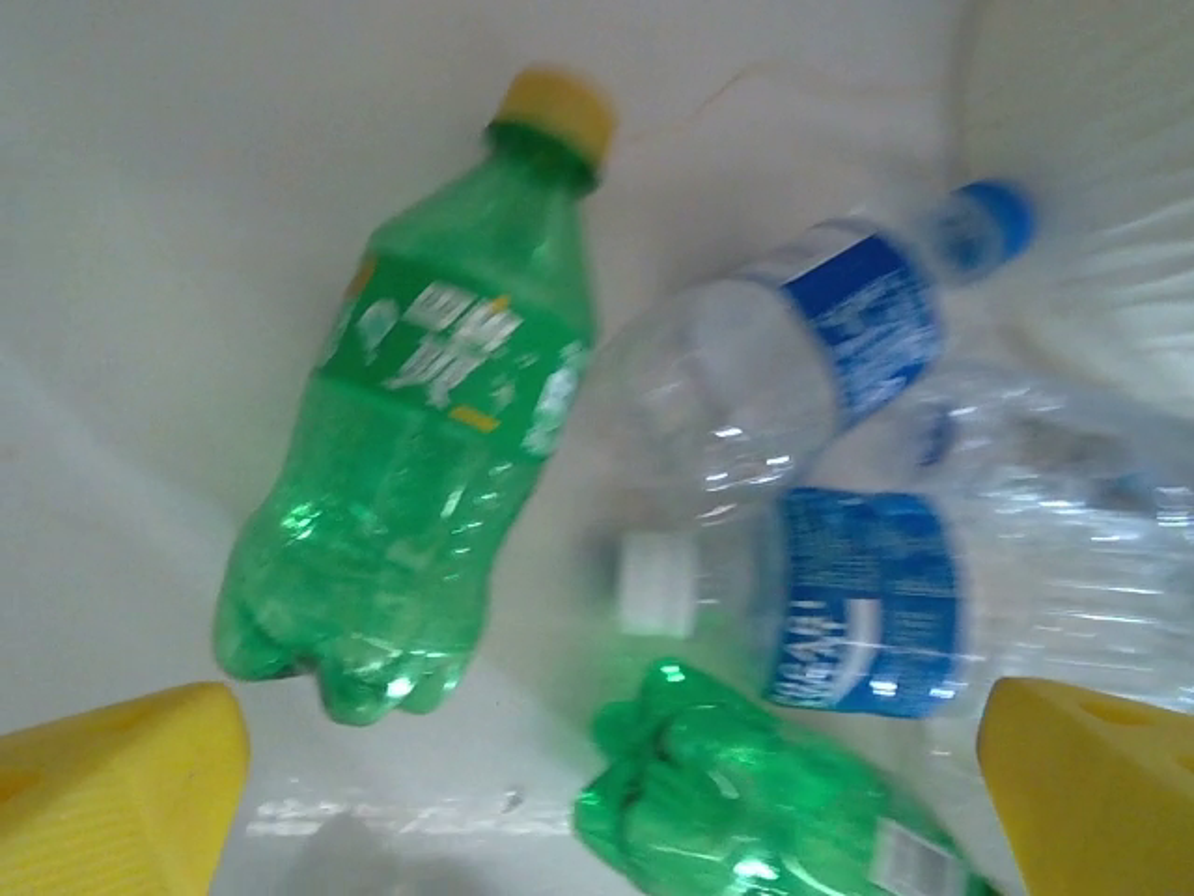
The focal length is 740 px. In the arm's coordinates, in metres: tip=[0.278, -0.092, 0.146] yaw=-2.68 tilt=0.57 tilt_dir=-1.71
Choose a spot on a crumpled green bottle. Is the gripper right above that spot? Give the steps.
Crumpled green bottle: pixel (737, 809)
Where the gripper would land: (492, 606)
Gap right in the image ~ 0.059 m
Gap up in the image ~ -0.054 m
Image right, in the arm's axes = (cos(yaw), sin(yaw)) = (cos(-2.68), sin(-2.68)) = (-0.895, -0.445)
Image up, in the arm's axes = (-sin(yaw), cos(yaw)) = (0.445, -0.895)
Move = gap right * image right + gap up * image up = 0.059 * (-0.895, -0.445) + (-0.054) * (0.445, -0.895) = (-0.077, 0.022) m
Goal = tip + move = (0.278, -0.092) + (-0.077, 0.022) = (0.201, -0.070) m
Distance to move = sqrt((-0.077)**2 + 0.022**2) = 0.080 m
Lined up (within 0.02 m)? 0.080 >= 0.02, so no
